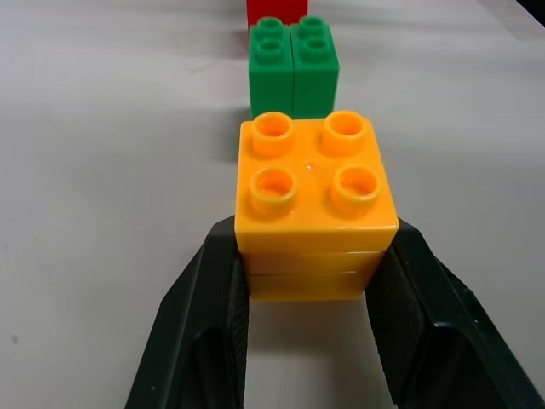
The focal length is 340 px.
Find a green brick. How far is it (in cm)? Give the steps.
Position in the image: (315, 55)
Edges: (294, 67), (338, 66)
Size in pixels = sqrt((338 - 294)^2 + (67 - 66)^2) = 44 px
Actual size ≈ 1.6 cm
Distance = focal length * actual size / size in pixels = 340 * 1.6 / 44 = 12.4 cm
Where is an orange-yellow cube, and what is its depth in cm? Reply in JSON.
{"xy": [312, 189], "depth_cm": 7.2}
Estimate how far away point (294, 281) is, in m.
0.084
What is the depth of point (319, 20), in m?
0.133
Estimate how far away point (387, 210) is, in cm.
6.9
